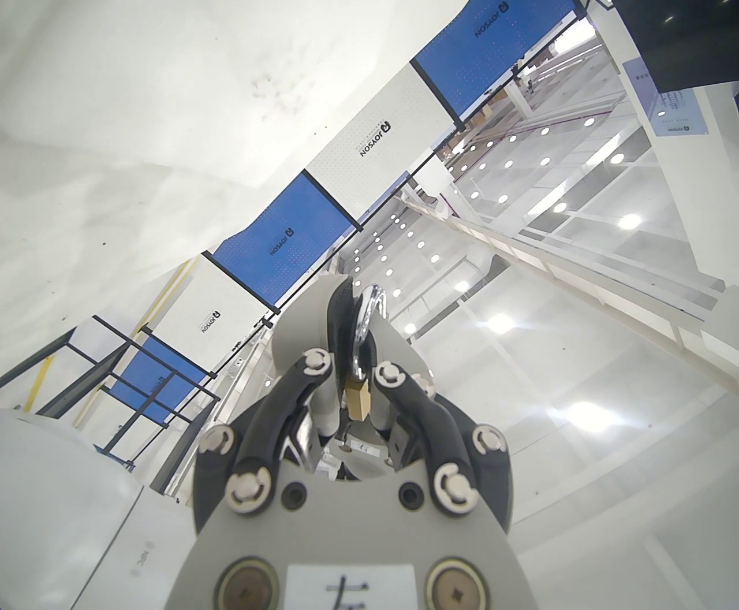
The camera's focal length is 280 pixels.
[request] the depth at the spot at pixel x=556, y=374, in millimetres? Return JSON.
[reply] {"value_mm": 6853}
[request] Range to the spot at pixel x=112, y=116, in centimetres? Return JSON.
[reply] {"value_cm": 10}
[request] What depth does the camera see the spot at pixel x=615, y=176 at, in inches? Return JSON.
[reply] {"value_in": 315}
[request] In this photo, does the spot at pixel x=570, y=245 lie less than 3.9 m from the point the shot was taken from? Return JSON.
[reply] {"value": false}
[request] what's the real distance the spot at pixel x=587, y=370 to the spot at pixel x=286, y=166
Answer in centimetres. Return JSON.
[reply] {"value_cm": 831}
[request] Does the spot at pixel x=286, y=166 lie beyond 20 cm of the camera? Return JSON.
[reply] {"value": true}
